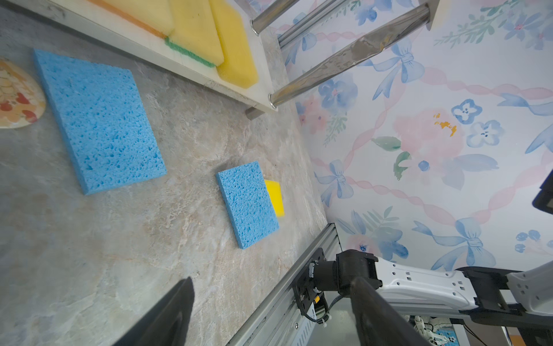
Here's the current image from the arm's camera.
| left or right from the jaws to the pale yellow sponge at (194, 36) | left |
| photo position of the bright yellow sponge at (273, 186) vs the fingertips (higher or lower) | higher |
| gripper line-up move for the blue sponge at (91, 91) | 17.8 cm to the left; 7.3 cm up |
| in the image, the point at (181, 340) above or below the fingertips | below |
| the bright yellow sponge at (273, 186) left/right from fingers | 0.8 cm to the right |
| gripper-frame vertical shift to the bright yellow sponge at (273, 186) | 11.1 cm down |
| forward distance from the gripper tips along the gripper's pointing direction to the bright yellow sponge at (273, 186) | 29.6 cm |
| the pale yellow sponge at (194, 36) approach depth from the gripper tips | 20.9 cm |
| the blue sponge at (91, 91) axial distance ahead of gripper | 15.0 cm |
